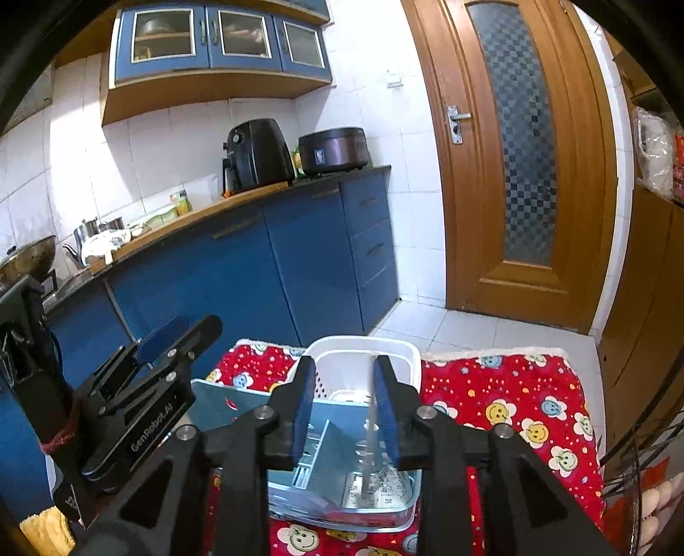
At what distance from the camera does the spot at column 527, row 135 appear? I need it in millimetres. 732 millimetres
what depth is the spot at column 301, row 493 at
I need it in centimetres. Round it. 11 centimetres
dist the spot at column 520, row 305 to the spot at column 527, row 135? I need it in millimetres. 822 millimetres
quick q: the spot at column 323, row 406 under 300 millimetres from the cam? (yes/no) yes
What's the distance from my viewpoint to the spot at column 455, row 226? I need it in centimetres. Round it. 114 centimetres
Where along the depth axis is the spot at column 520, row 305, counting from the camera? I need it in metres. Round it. 1.11 metres
